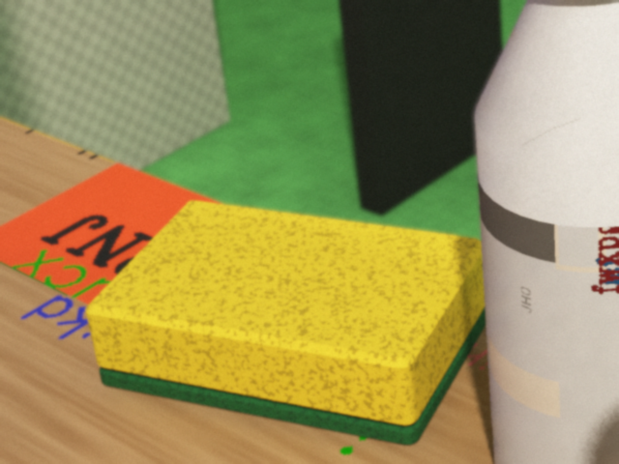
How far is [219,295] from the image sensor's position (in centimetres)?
43.1

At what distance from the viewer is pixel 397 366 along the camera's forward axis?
1.293 feet

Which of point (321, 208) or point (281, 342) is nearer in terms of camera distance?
point (281, 342)

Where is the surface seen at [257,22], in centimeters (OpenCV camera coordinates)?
(-8.0, -32.5, 229.9)

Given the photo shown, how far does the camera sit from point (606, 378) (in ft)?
1.130

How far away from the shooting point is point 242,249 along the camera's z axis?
1.481 feet

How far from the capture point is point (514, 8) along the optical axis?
2237 mm

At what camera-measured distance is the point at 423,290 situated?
0.421 m

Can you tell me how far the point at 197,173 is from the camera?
188.9 cm

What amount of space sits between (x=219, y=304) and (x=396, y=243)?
58mm

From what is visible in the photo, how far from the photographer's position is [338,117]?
78.08 inches

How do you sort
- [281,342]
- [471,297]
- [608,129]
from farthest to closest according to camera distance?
[471,297] > [281,342] > [608,129]

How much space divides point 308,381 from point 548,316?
92 mm

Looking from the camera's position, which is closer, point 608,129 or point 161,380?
point 608,129

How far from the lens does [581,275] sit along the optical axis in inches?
13.03

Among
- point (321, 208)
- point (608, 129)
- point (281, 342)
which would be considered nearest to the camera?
point (608, 129)

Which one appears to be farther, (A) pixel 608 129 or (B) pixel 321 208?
(B) pixel 321 208

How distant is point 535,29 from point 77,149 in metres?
0.303

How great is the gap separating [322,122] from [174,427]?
1563mm

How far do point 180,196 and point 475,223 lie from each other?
118.5cm

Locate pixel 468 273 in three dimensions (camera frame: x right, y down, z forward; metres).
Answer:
(0.046, 0.012, 0.430)

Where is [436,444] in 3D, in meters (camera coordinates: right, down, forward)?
(0.035, 0.058, 0.407)

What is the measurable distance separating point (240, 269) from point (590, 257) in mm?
141
